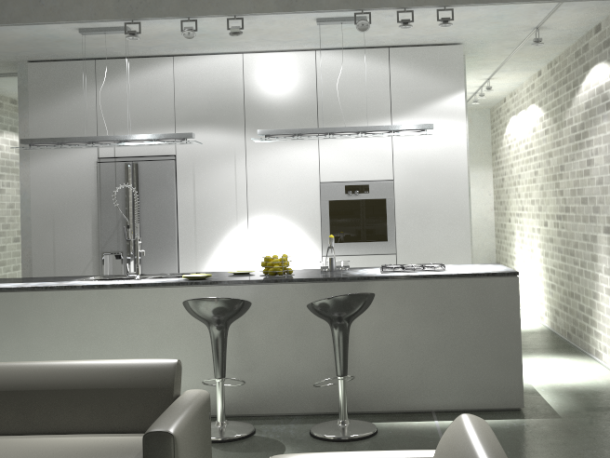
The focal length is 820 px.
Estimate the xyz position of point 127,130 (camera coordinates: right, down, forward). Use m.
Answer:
(-1.70, -0.95, 7.95)

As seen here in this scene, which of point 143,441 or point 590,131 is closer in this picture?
point 143,441

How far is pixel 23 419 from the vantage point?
14.2ft

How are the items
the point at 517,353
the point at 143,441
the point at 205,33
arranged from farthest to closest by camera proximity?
1. the point at 205,33
2. the point at 517,353
3. the point at 143,441

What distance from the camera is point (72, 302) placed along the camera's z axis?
239 inches

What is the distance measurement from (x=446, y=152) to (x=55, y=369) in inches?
176

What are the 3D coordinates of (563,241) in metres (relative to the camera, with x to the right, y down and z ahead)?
(2.73, 0.13, 8.67)

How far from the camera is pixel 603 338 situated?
24.0 feet

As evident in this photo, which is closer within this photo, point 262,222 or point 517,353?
point 517,353

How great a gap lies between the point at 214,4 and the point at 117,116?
2.06m

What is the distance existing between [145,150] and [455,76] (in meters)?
3.04

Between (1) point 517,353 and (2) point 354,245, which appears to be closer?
(1) point 517,353

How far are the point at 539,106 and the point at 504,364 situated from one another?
4558 mm

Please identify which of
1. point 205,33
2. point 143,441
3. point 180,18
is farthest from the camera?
point 205,33

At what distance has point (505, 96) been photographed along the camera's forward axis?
38.5ft

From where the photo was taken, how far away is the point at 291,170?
784 cm

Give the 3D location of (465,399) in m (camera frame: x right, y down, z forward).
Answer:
(1.14, 1.21, 5.89)

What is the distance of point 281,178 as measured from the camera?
25.8 ft

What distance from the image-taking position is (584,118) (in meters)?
7.59

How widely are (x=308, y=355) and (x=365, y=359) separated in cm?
41

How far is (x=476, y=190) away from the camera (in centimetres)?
1334

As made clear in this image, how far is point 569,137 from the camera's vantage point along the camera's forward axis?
8184mm

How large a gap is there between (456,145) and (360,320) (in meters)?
2.52
